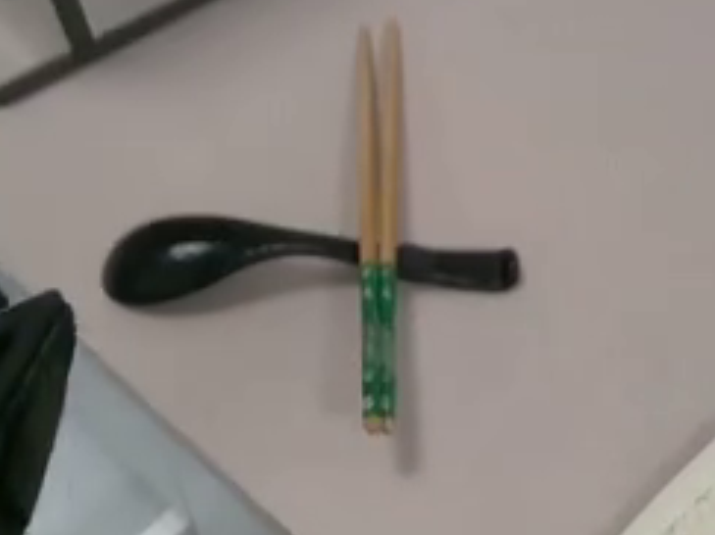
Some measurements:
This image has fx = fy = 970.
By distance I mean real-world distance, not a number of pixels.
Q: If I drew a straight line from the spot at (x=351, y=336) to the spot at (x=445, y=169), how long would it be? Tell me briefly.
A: Around 0.100m, point to point.
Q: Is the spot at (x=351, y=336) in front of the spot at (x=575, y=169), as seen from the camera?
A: Yes.
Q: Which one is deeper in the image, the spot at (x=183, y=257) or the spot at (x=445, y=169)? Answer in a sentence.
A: That would be the spot at (x=445, y=169).
